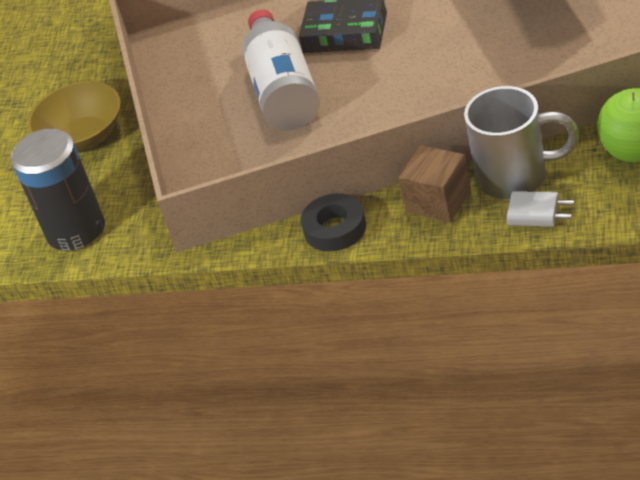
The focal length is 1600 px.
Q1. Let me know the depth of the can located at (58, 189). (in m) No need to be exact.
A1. 1.6

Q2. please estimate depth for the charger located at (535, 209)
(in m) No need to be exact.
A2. 1.6

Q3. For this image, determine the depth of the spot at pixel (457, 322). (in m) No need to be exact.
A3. 2.6

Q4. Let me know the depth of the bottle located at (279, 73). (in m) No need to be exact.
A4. 1.7

